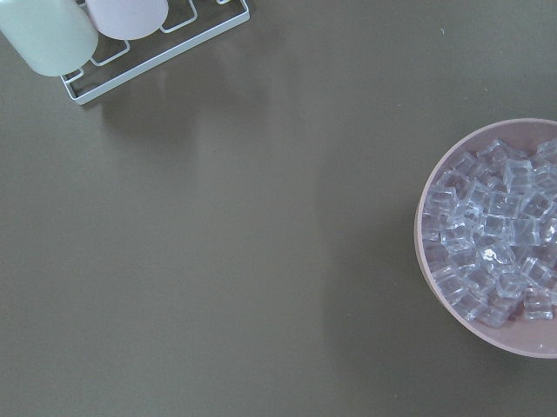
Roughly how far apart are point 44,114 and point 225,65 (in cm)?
21.7

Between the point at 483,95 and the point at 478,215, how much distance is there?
0.525ft

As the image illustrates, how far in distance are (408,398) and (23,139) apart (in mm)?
505

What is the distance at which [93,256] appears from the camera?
1.439 ft

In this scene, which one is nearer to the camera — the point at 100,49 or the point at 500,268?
the point at 500,268

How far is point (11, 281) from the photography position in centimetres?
43.8

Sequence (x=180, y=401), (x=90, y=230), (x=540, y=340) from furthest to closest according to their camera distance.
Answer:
1. (x=90, y=230)
2. (x=180, y=401)
3. (x=540, y=340)

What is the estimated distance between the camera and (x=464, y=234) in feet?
1.214

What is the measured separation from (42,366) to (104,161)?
0.746ft

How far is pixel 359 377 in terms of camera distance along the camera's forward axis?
1.336ft

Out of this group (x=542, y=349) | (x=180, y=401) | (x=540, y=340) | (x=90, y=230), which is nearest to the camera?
(x=542, y=349)

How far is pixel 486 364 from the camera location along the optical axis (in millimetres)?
404

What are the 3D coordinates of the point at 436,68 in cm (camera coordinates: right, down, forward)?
(17.8, -16.2, 45.8)

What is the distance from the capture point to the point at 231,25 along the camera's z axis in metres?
0.473

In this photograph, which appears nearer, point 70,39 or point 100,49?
point 70,39

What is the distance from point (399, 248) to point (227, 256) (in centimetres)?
18.2

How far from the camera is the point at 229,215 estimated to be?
440 mm

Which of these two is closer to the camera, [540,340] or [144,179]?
[540,340]

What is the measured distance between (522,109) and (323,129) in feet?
0.725

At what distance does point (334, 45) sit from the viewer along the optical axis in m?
0.467

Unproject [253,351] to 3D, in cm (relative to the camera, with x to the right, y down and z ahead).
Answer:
(-2.6, 14.4, 41.5)

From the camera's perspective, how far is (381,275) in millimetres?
423

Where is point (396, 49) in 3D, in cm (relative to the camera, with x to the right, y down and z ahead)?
(13.4, -18.5, 46.3)
